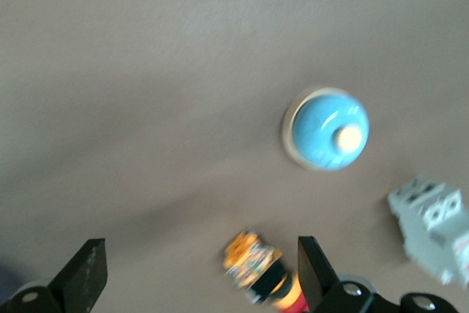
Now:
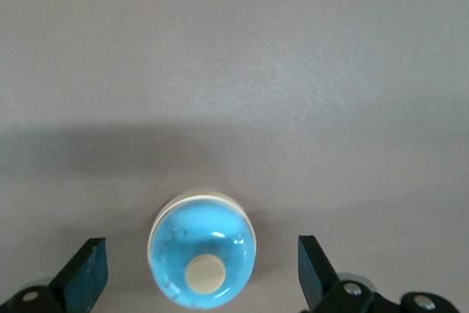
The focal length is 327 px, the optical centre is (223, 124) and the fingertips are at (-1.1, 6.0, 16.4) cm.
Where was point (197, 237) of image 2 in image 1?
[334, 119]
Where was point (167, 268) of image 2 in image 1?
[321, 146]
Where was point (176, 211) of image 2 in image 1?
[304, 110]
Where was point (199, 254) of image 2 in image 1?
[341, 128]
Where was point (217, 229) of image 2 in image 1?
[343, 110]
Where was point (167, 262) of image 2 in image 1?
[320, 142]
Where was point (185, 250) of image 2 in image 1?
[329, 130]
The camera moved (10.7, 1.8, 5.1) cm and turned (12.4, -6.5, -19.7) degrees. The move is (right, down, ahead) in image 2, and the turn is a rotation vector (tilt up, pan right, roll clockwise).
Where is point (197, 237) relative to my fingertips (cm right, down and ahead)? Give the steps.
In image 1: (334, 119)
Lens distortion: small
Corrected for the turn = (334, 119) rotated by (-12.4, 6.5, 19.7) degrees = (363, 239)
Disparity in x = 363 - 197 = 166 px
Pixels from centre = 363 - 223 = 140 px
Depth = (focal length * move right - pixels from centre * move ahead) / disparity = (327 * 10.7 - 140 * 5.1) / 166 = (3498.9 - 714) / 166 = 2784.9 / 166 = 16.8 cm
Right of the camera = (x - centre x) * depth / focal length = (197 - 223) * 16.8 / 327 = -1.3 cm
Down from the camera = (y - centre y) * depth / focal length = (237 - 124) * 16.8 / 327 = 5.8 cm
From the fingertips = (right, down, depth) - fingertips = (-1.3, 5.8, 16.8) - (-1.1, 6.0, 16.4) = (-0.2, -0.2, 0.4) cm
Is that point where the fingertips would close? yes
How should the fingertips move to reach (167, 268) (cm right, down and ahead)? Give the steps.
In image 1: (321, 146)
Lens distortion: small
Corrected for the turn = (321, 146) rotated by (-12.4, 6.5, 19.7) degrees = (341, 263)
Disparity in x = 341 - 167 = 174 px
Pixels from centre = 341 - 223 = 118 px
Depth = (focal length * move right - pixels from centre * move ahead) / disparity = (327 * 10.7 - 118 * 5.1) / 174 = (3498.9 - 601.8) / 174 = 2897.1 / 174 = 16.6 cm
Right of the camera ~ -2.9 cm
Down from the camera ~ 7.5 cm
From the fingertips = (right, down, depth) - fingertips = (-2.9, 7.5, 16.6) - (-1.1, 6.0, 16.4) = (-1.8, 1.5, 0.2) cm
Is that point where the fingertips would close? maybe
